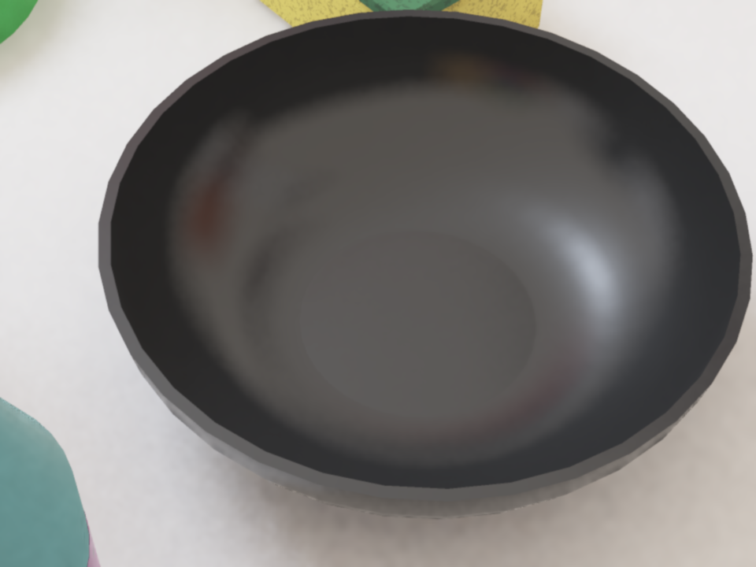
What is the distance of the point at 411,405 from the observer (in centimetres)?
34.9

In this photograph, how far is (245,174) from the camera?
1.251 feet

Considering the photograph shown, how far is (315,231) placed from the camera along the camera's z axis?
385mm

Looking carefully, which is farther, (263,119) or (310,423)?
(263,119)

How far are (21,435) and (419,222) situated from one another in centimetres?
19.4

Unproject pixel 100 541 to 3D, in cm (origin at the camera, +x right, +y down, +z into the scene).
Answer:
(-6.7, 6.2, 32.6)

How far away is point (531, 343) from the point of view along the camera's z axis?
0.362 m

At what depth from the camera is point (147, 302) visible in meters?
0.341

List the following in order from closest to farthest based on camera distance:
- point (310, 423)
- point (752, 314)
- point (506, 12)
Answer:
point (310, 423) → point (752, 314) → point (506, 12)

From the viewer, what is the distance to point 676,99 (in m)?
0.430

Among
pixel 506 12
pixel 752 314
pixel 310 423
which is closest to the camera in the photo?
pixel 310 423

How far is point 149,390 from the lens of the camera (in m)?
0.355

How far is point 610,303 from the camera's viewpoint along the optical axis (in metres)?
0.365

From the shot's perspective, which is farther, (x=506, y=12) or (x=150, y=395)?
(x=506, y=12)

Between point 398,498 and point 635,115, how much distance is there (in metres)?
0.143

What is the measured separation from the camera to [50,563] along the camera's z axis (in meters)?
0.212

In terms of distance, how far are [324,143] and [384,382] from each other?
7.9 cm

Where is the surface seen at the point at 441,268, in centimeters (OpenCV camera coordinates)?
(1.8, -0.4, 37.8)

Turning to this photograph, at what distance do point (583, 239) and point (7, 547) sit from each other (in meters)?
0.215

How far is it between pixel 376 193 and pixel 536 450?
0.322 ft

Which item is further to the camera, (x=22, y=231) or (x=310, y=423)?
(x=22, y=231)

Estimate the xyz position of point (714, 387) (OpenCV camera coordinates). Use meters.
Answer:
(0.089, 0.028, 0.359)

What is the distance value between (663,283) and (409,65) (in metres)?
0.098
